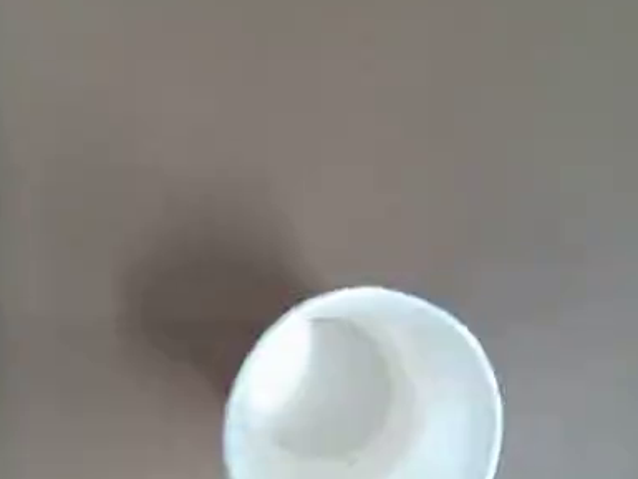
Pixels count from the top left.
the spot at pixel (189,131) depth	0.246 metres
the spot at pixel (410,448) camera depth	0.220 metres
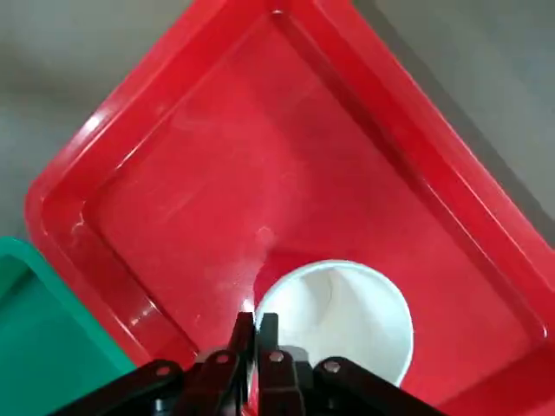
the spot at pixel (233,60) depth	0.220 metres
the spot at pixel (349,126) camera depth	0.216 metres
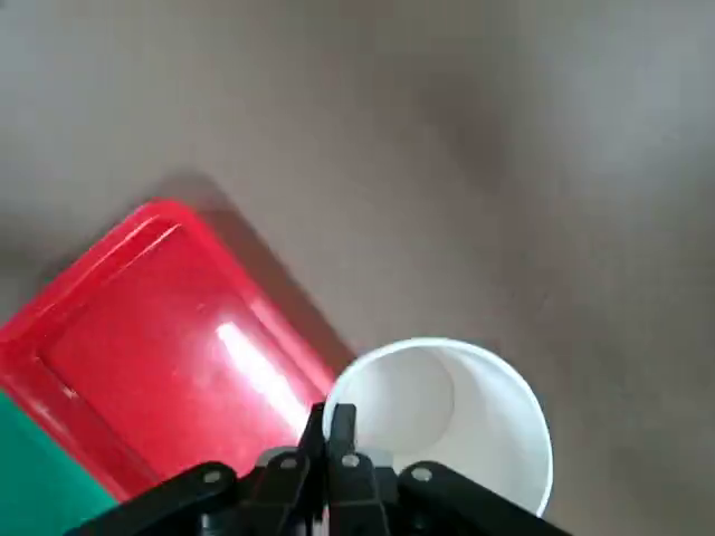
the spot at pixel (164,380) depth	0.418 metres
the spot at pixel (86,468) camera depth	0.390 metres
